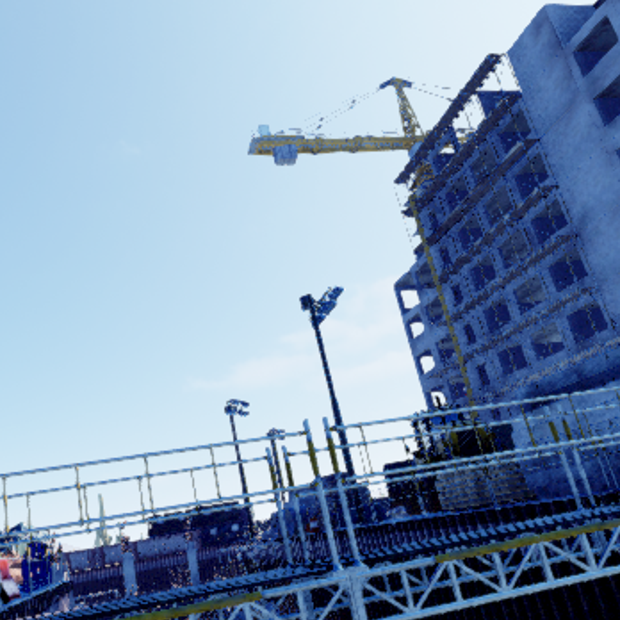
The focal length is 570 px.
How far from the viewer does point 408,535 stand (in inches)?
798

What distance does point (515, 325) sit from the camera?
47.6 m

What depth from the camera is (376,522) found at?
23.1m

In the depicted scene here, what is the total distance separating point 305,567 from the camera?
5697 mm

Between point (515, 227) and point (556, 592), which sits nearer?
point (556, 592)

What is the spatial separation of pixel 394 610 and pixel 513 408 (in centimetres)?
3233

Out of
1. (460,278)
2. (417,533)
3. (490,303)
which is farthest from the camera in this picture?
(460,278)

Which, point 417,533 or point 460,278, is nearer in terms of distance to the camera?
point 417,533

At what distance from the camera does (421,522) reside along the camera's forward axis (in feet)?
64.1

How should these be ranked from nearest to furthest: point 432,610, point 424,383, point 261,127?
point 432,610 → point 424,383 → point 261,127

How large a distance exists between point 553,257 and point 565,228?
2228mm

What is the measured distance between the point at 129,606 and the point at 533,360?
4791cm

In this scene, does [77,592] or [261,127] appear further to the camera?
[261,127]

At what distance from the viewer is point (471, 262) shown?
2161 inches

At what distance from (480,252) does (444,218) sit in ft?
20.9

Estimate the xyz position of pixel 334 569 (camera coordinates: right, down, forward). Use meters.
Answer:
(0.19, 2.37, 5.06)

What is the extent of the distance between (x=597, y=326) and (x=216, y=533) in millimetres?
47459

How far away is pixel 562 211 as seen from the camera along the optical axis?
4940cm

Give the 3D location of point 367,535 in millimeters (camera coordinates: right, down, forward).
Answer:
(2212, 9256, 22993)

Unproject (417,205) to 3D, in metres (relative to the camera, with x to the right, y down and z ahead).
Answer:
(9.90, -9.79, 60.11)

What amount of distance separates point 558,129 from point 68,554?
6388cm

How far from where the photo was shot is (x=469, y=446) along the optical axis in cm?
2226

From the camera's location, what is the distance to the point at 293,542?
3194 cm
